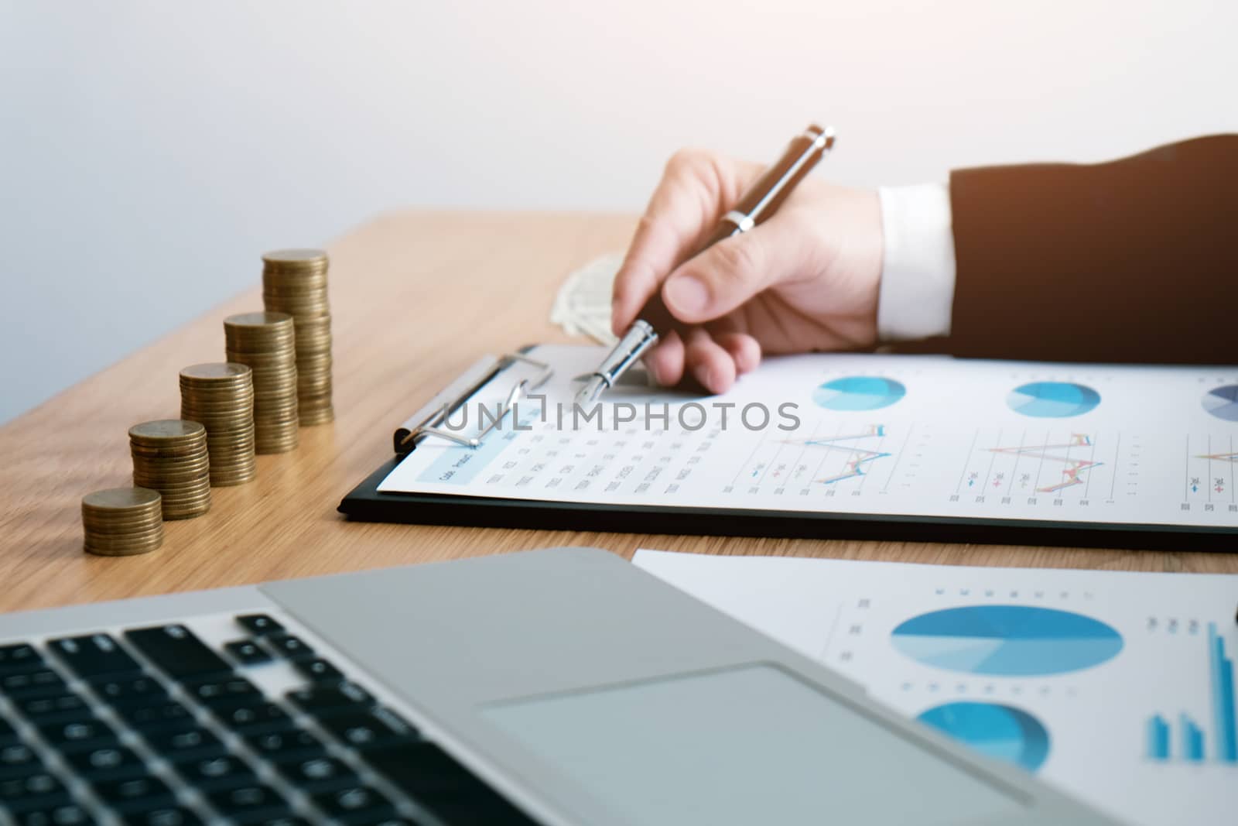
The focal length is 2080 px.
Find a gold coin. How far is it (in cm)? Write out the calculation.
Pixel: (121, 501)
Opposite edges: (82, 503), (158, 498)
Apparent size = sqrt((158 - 82)^2 + (503 - 498)^2) = 76 px
Actual size: about 2.4 cm
Depth = focal length * actual size / apparent size = 2080 * 2.4 / 76 = 65.7 cm
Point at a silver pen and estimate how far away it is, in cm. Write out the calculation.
Pixel: (727, 228)
Opposite edges: (579, 402), (829, 126)
Apparent size = sqrt((829 - 579)^2 + (402 - 126)^2) = 372 px
Actual size: about 15.5 cm
Depth = focal length * actual size / apparent size = 2080 * 15.5 / 372 = 86.7 cm
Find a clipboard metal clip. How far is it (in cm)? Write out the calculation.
Pixel: (468, 394)
Opposite edges: (396, 451), (548, 365)
Apparent size = sqrt((548 - 396)^2 + (451 - 365)^2) = 175 px
Actual size: about 6.3 cm
Depth = focal length * actual size / apparent size = 2080 * 6.3 / 175 = 74.9 cm
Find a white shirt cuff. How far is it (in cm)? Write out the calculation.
Pixel: (916, 262)
Opposite edges: (913, 338), (920, 185)
Apparent size = sqrt((920 - 913)^2 + (338 - 185)^2) = 153 px
Actual size: about 6.6 cm
Depth = focal length * actual size / apparent size = 2080 * 6.6 / 153 = 89.7 cm
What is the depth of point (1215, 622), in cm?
59.3
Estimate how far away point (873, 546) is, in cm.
65.1
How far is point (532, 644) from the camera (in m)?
0.571
